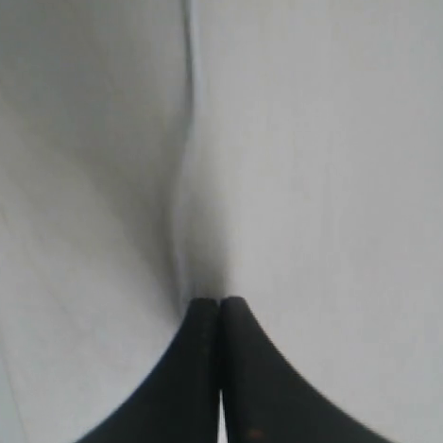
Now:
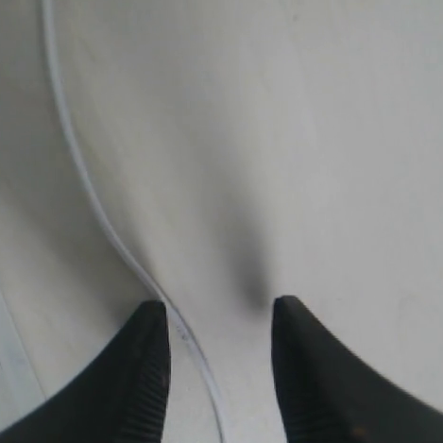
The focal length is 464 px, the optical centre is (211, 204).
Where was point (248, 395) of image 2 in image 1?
hidden
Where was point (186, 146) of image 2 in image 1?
[171, 41]
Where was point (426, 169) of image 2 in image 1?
[393, 114]
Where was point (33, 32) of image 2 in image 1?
out of view
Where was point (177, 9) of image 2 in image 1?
out of view
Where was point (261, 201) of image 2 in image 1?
[237, 117]
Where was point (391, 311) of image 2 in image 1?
[337, 247]
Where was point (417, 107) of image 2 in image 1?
[397, 49]
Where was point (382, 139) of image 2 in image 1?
[361, 75]
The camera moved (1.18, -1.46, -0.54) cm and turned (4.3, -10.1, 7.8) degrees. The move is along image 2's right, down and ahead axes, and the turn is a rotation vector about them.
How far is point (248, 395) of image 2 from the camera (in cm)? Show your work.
Match in image 1: hidden, so can't triangulate
Estimated depth ~ 13.1 cm
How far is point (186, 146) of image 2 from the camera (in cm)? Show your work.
Match in image 1: (171, 41)
Lens distortion: small
With the camera's turn undone = (171, 41) rotated by (-4.3, 10.1, -7.8) degrees = (234, 81)
Shift in y = 81 - 146 = -65 px
Pixels from centre = 81 - 204 = -123 px
Depth = (focal length * move down - pixels from centre * move ahead) / shift = (464 * (-1.46) - (-123) * (-0.54)) / (-65) = (-677.44 - 66.42) / (-65) = -743.86 / (-65) = 11.4 cm
